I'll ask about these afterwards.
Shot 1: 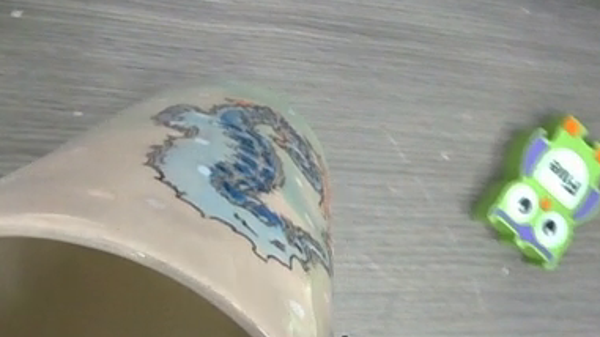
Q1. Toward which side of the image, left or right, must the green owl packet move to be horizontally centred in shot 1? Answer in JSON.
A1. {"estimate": "left"}

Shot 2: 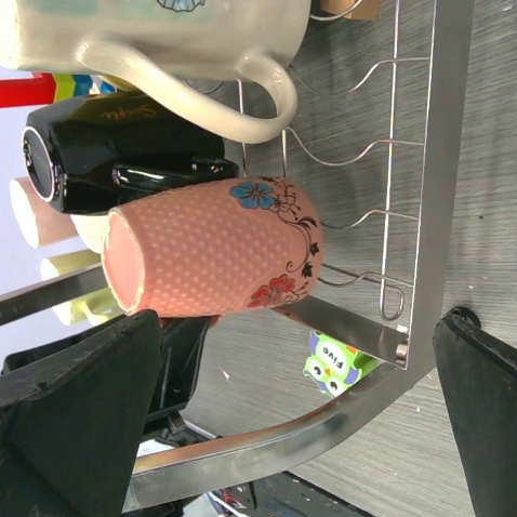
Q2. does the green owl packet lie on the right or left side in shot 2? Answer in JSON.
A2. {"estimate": "right"}

